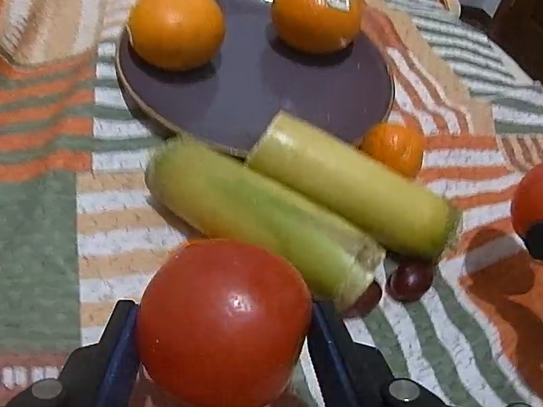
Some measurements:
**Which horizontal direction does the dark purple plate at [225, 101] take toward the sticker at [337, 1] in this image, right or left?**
right

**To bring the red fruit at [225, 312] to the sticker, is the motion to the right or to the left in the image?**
right

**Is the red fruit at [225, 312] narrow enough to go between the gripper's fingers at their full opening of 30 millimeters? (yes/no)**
no

